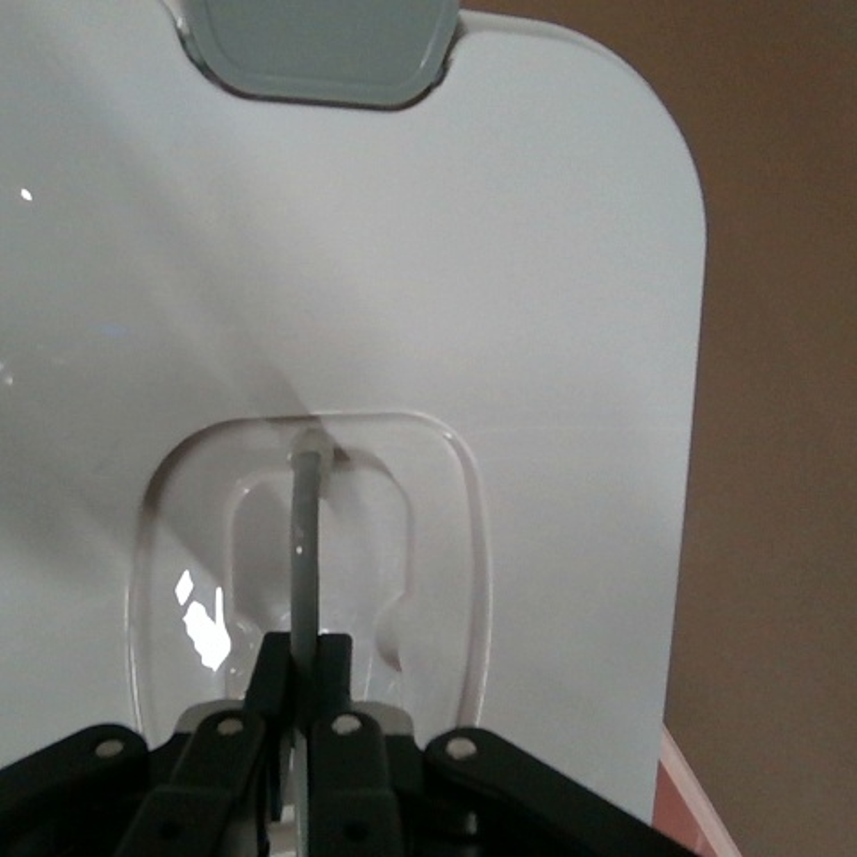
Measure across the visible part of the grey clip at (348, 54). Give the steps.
Real size ≈ 5.6 cm
Opposite edges: (193, 54), (445, 54)
Size in the image = 445 − 193 = 252 px
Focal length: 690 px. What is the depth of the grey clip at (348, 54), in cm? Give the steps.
Depth = focal length × real size / size in the image = 690 × 5.6 / 252 = 15.3 cm
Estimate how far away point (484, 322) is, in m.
0.176
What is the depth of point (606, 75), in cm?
16.8
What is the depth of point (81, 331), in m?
0.160
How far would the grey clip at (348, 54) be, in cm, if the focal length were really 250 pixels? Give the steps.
Depth = focal length × real size / size in the image = 250 × 5.6 / 252 = 5.6 cm
